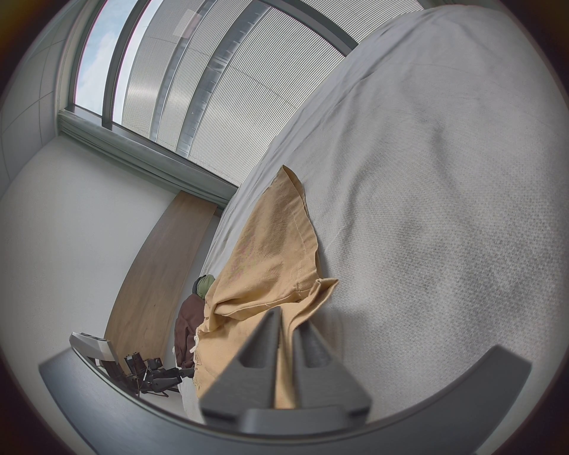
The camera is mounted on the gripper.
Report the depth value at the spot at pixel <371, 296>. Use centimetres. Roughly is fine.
Around 9 cm.
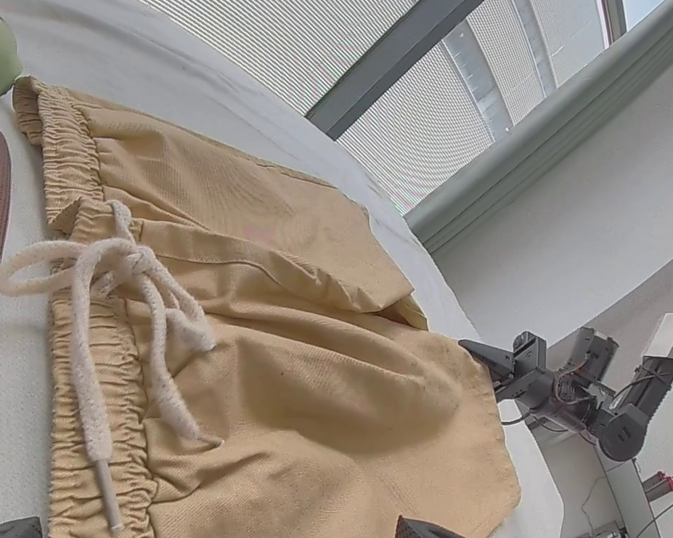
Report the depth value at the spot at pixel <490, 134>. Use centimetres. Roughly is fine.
Around 191 cm.
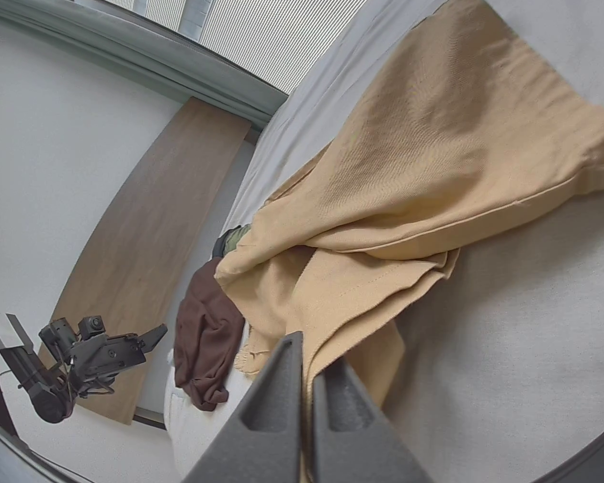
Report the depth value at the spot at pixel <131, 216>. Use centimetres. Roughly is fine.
Around 88 cm.
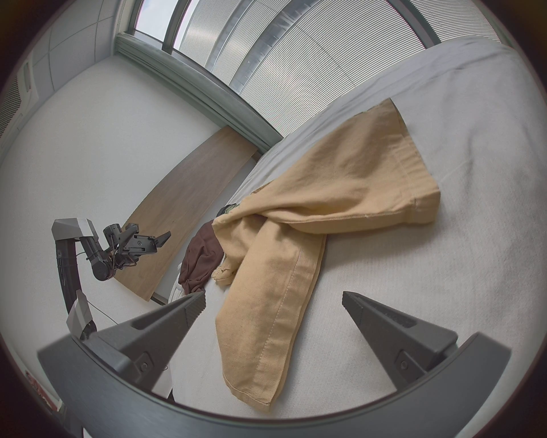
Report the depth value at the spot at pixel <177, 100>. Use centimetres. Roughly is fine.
Around 102 cm.
